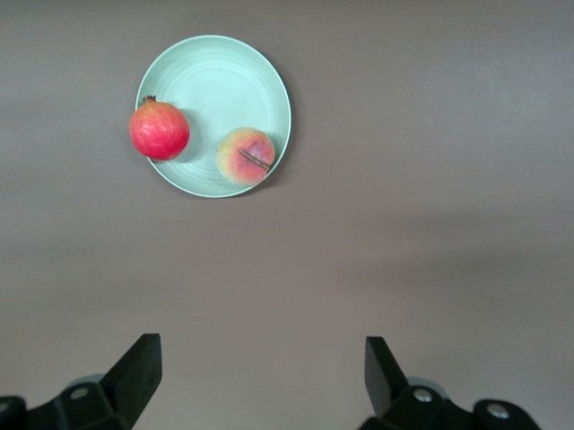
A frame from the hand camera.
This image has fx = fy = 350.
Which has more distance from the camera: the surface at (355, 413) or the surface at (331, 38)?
surface at (355, 413)
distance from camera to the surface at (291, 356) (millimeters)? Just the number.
580
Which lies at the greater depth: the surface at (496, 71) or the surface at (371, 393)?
surface at (496, 71)
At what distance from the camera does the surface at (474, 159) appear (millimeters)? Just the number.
512
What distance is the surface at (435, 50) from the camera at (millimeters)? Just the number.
491
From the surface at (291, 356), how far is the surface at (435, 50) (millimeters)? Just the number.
523
